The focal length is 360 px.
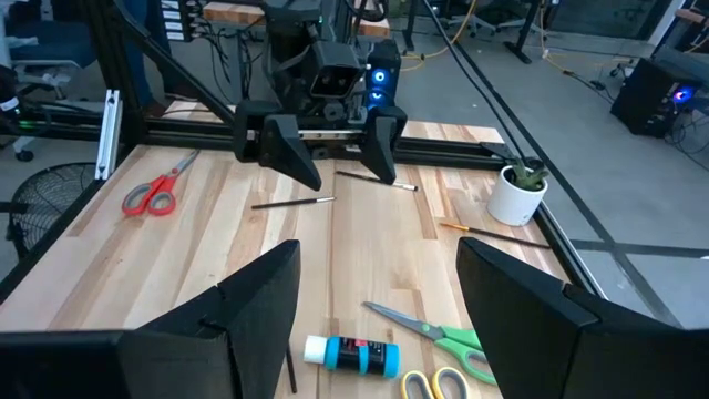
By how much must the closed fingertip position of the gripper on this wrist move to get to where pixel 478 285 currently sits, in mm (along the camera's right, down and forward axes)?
(22, 4, -16)

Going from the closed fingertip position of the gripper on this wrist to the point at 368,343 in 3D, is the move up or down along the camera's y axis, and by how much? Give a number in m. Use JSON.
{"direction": "down", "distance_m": 0.136}

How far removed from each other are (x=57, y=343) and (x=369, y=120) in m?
0.37

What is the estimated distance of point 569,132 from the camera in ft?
9.32

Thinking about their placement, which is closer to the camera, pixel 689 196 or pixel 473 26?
pixel 689 196

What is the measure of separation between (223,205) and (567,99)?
3724 millimetres

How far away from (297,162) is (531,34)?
5403mm

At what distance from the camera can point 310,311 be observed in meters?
0.44

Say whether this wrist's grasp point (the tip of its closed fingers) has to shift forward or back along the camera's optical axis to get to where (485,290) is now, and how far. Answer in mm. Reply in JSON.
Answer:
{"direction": "back", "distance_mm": 20}

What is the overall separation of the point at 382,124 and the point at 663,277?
2.06m

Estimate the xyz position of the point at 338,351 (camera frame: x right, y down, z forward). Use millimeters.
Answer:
(-16, 159, 371)

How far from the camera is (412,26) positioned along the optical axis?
14.843ft

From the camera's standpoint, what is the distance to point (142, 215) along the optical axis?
533 mm

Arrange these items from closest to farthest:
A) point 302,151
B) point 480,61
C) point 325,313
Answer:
point 302,151 < point 325,313 < point 480,61

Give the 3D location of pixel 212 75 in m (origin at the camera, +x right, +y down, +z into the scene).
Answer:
(-0.821, -0.704, 2.084)

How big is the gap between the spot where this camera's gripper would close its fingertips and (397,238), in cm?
44.6

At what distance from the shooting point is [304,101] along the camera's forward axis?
360 millimetres

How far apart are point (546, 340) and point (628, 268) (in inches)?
85.56

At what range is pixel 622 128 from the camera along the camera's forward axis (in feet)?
9.87

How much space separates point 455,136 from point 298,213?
0.43 m

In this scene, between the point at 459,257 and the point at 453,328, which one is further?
the point at 453,328

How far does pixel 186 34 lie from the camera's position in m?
1.61

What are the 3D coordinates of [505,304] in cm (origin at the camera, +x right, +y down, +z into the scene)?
(3.4, 2.4, 8.0)

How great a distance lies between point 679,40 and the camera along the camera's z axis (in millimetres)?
2987

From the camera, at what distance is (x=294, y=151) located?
31.7 centimetres

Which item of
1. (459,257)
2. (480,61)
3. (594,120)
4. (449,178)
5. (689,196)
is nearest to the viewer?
(459,257)
